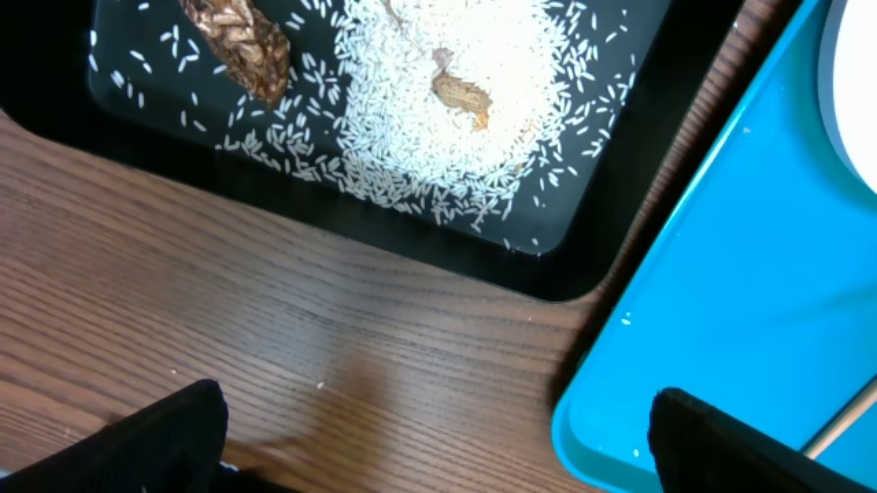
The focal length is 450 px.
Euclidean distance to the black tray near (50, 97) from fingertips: 215 millimetres.
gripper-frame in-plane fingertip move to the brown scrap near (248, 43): Left 78 millimetres and up 68 millimetres.
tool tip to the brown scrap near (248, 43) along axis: 129 millimetres.
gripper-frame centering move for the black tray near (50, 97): Left 167 millimetres and up 47 millimetres.
